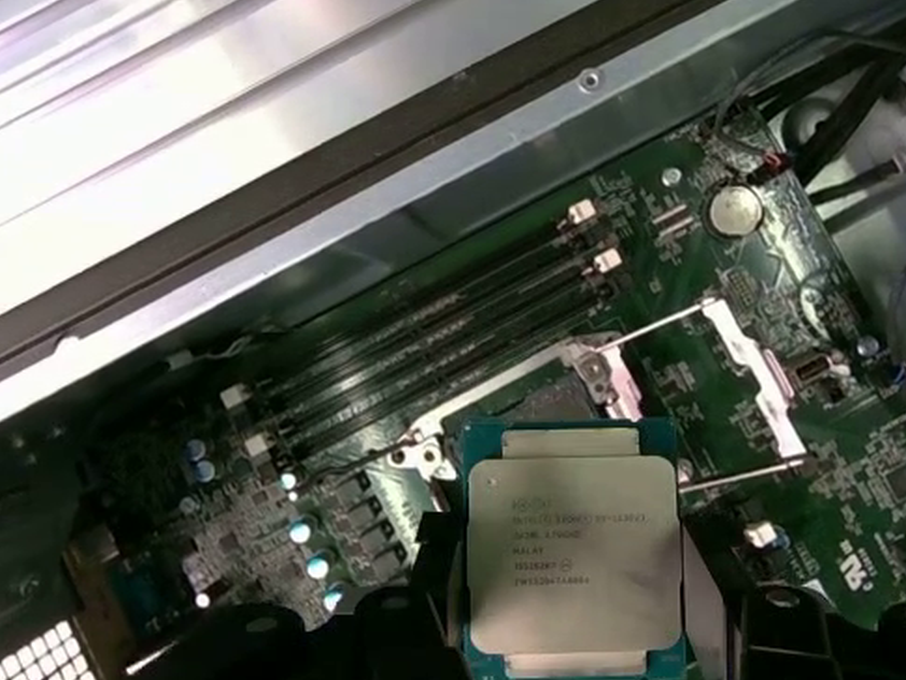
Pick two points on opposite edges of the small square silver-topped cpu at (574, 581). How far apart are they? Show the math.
Actual size ≈ 3.7 cm
Edge pixels: (572, 459), (576, 653)
Size in pixels = √((576 − 572)² + (653 − 459)²) = 194 px
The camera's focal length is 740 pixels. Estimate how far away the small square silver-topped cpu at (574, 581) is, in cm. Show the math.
Depth = focal length × actual size / size in pixels = 740 × 3.7 / 194 = 14.1 cm
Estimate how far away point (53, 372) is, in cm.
14.4
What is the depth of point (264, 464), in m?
0.272
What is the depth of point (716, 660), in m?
0.113
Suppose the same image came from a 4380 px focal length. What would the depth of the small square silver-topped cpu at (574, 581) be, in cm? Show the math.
Depth = focal length × actual size / size in pixels = 4380 × 3.7 / 194 = 83.5 cm
